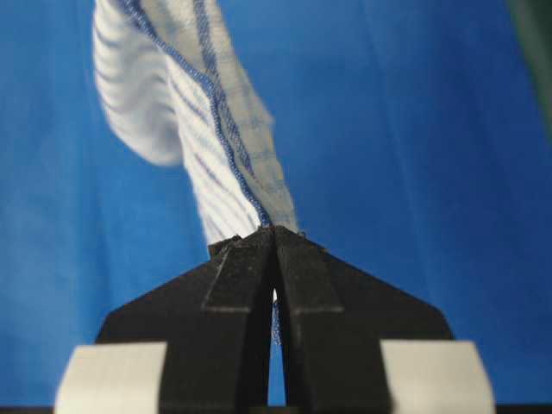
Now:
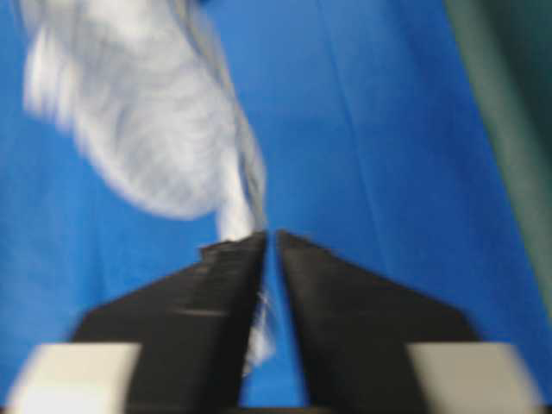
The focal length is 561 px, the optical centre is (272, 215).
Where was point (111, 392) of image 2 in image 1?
on the gripper
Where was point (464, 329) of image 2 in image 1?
on the gripper
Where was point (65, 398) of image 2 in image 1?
on the gripper
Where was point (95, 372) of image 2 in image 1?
on the gripper
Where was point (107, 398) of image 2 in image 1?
on the gripper
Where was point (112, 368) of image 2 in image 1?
on the gripper
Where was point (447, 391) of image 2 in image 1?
on the gripper
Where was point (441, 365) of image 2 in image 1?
on the gripper
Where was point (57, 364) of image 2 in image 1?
on the gripper
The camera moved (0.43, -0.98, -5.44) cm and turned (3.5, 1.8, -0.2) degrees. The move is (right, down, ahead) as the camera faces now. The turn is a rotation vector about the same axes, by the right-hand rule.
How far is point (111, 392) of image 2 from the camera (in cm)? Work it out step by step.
Match in image 1: it moves with the camera, so can't triangulate
Depth: about 7.7 cm
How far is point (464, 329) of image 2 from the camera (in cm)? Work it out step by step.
Match in image 1: it moves with the camera, so can't triangulate
Depth: about 8.1 cm
